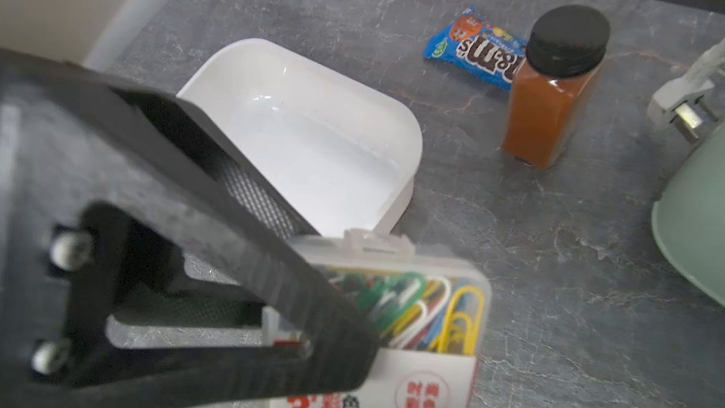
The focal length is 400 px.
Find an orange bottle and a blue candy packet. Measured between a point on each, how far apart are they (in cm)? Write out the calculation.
Orange bottle: at (555, 75), depth ≈ 24.4 cm
Blue candy packet: at (476, 45), depth ≈ 36.1 cm
Offset across the image ≈ 7.0 cm
Depth offset = 36.1 - 24.4 = 11.7 cm
Straight-line distance = sqrt(offset across the image^2 + depth offset^2) = sqrt(7.0^2 + 11.7^2) = 13.6 cm
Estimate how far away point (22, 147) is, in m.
0.060
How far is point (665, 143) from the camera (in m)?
0.300
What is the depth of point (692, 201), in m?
0.227
